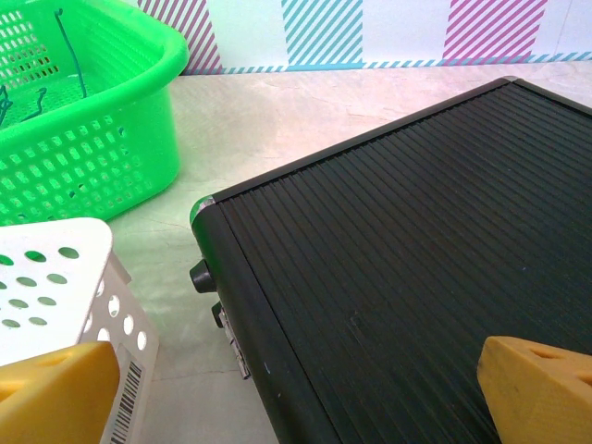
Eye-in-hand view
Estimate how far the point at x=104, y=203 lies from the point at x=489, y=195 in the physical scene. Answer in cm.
23.1 centimetres
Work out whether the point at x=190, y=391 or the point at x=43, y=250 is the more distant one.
the point at x=190, y=391
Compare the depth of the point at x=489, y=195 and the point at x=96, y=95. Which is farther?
the point at x=96, y=95
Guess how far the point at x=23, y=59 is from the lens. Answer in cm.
43.3 centimetres
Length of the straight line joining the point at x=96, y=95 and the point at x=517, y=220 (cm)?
20.8 centimetres
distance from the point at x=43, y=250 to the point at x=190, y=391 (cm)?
9.2 centimetres
